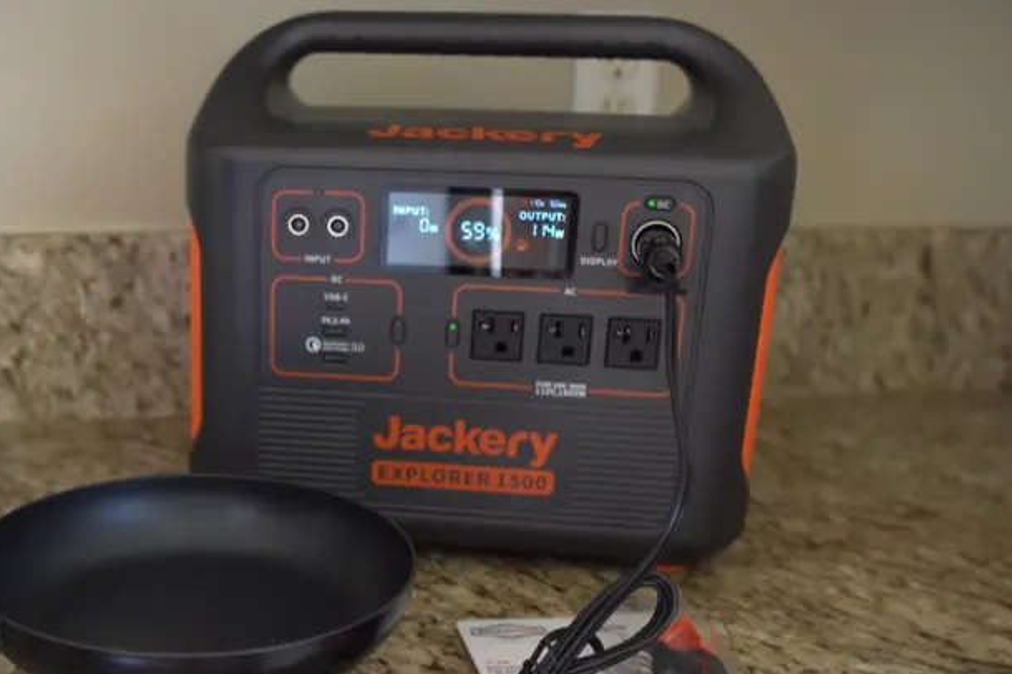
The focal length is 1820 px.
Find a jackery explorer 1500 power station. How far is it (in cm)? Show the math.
Location: (486, 286)
Edges: (193, 251), (765, 321)
Size in the image = sqrt((765 - 193)**2 + (321 - 251)**2) = 576 px
Actual size ~ 33.4 cm
Distance from the camera = focal length * actual size / size in the image = 1820 * 33.4 / 576 = 105.5 cm
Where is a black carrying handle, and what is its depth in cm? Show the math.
Location: (513, 37)
Edges: (244, 47), (762, 77)
Size in the image = sqrt((762 - 244)**2 + (77 - 47)**2) = 519 px
Actual size ~ 31.0 cm
Distance from the camera = focal length * actual size / size in the image = 1820 * 31.0 / 519 = 108.7 cm
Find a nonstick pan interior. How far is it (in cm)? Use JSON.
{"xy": [191, 591], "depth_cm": 93.9}
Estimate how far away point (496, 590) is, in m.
1.072
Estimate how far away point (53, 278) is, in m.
1.261
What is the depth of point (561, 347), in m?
1.046
